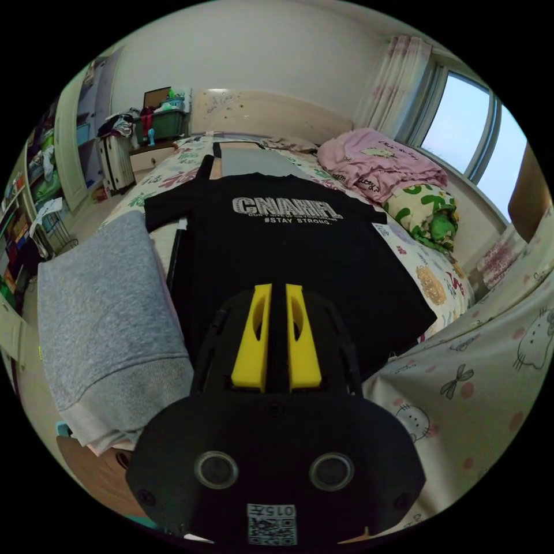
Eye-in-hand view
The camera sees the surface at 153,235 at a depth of 33 centimeters.
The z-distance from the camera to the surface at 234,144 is 118 centimeters.
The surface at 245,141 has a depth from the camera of 130 centimeters.
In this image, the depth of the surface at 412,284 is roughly 44 centimeters.
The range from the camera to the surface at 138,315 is 15 centimeters.
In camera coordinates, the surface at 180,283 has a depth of 28 centimeters.
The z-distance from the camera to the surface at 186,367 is 16 centimeters.
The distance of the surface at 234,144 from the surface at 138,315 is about 173 centimeters.
